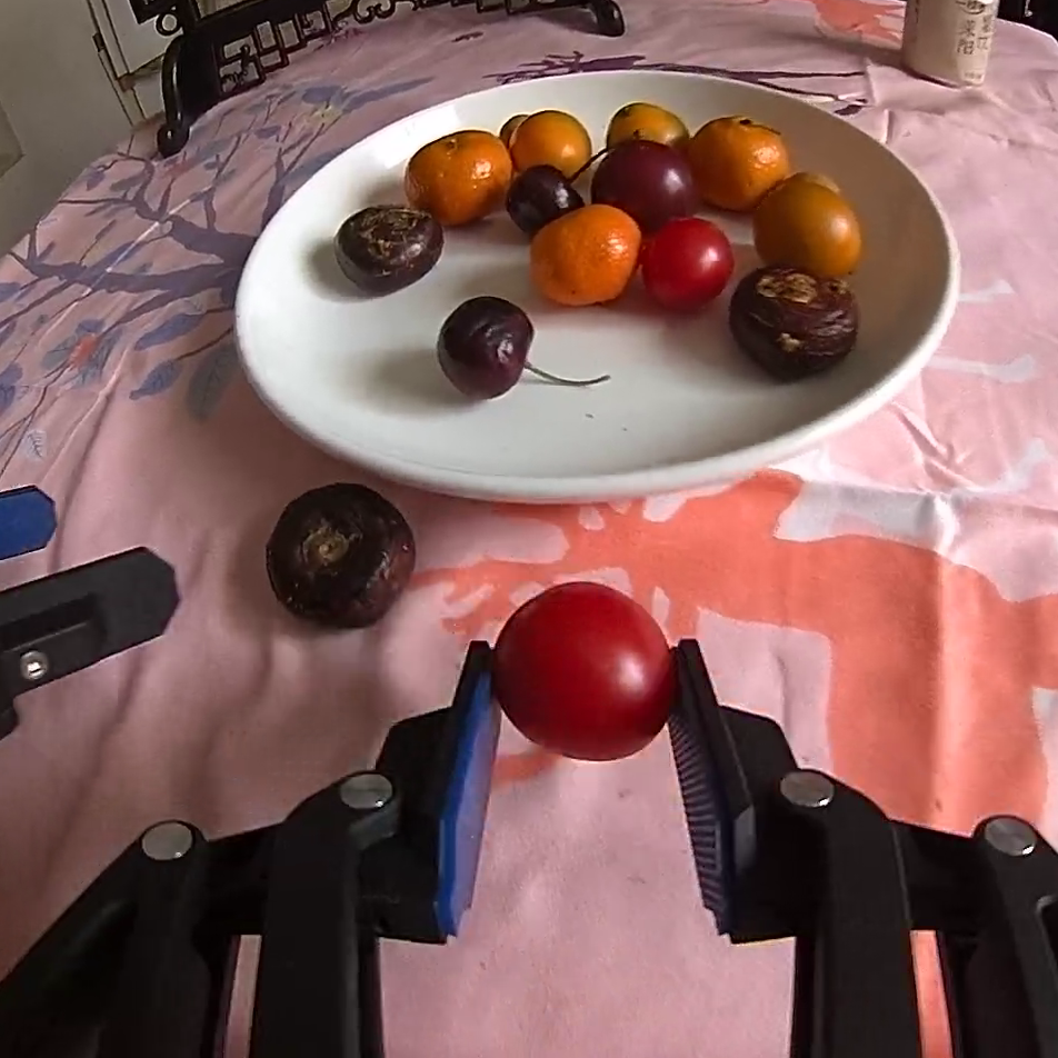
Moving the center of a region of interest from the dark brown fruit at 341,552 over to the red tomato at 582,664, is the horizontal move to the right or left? right
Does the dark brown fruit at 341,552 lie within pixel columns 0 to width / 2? yes
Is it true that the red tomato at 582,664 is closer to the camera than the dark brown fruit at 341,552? yes
